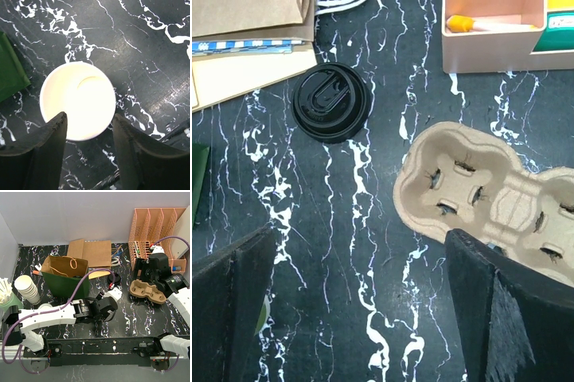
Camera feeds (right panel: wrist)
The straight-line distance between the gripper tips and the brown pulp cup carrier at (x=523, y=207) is 20.1 centimetres.
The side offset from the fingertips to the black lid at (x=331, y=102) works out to 3.8 centimetres left.
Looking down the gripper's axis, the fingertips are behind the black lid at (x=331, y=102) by 23.5 centimetres.
